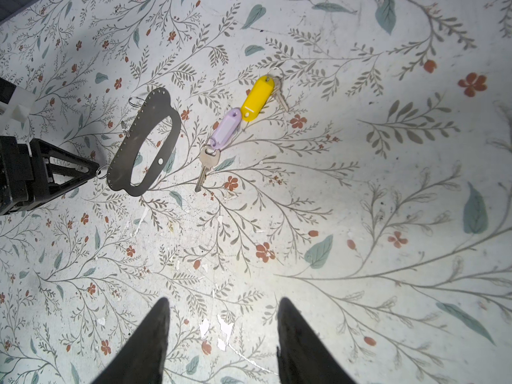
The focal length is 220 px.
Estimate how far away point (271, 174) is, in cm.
22.2
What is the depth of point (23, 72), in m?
0.459
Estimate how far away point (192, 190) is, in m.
0.258
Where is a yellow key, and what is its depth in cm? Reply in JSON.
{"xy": [261, 91], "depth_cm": 22.8}
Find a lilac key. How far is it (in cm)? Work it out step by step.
Position in the image: (219, 139)
Edges: (213, 148), (239, 109)
Size in the image = √((239 - 213)² + (148 - 109)²) = 47 px
True size ≈ 5.1 cm
Depth = focal length · true size / size in the image = 220 · 5.1 / 47 = 23.9 cm
